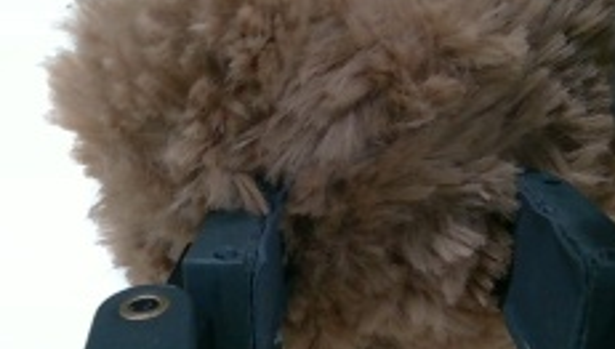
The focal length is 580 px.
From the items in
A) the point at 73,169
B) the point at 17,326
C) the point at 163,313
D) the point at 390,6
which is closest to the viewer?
the point at 163,313

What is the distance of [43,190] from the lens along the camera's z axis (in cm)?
21.2

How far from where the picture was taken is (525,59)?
9.6 centimetres

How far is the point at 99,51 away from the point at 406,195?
5.5 centimetres

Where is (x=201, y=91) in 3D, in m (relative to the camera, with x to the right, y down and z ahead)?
(-0.017, -0.013, 0.093)

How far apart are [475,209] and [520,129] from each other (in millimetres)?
19

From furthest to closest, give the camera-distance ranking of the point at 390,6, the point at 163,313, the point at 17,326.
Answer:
the point at 17,326, the point at 390,6, the point at 163,313

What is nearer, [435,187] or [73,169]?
[435,187]

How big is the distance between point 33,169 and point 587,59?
18.9 cm

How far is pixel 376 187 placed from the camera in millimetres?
94

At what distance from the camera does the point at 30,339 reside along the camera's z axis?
0.580ft

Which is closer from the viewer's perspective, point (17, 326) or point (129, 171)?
point (129, 171)

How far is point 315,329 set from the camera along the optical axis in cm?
10.1

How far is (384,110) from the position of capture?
0.093m

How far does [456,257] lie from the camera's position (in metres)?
0.094

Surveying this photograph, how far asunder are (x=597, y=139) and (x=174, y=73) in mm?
84

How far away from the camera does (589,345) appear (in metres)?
0.073

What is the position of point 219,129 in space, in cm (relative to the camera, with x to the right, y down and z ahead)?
(-1.4, -0.7, 9.3)

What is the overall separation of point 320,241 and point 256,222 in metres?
0.013

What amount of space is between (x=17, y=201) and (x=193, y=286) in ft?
0.521

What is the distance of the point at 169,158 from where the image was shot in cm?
9.5

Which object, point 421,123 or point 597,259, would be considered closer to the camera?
point 597,259

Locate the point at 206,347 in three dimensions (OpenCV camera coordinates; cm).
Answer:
(-1.3, 2.2, 7.5)
